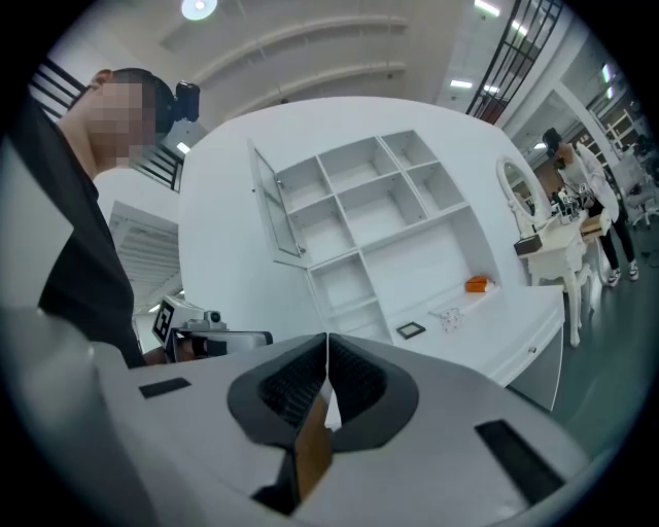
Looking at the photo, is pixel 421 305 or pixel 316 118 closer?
pixel 421 305

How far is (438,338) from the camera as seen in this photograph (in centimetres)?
54.5

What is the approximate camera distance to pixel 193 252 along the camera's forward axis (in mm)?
1201

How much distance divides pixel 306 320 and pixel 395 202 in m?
0.998

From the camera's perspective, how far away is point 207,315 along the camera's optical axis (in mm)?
200

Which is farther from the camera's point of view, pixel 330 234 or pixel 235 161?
pixel 235 161

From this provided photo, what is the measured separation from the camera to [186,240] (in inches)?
48.74

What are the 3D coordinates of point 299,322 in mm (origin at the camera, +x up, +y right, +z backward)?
(-414, -207, -985)

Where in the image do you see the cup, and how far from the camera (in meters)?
(450, 320), 0.523 meters

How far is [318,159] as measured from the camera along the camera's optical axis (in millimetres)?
843

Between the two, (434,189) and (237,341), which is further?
(434,189)

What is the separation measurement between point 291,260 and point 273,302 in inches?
22.25

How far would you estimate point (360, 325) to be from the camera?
90.3 centimetres

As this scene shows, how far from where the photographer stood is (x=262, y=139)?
1.267 meters

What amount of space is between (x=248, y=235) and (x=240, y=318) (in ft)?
2.112

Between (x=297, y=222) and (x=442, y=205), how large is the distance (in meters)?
0.976

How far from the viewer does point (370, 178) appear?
1.039 meters

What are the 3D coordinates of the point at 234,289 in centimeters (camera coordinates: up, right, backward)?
(-22.6, -74.1, -108.1)
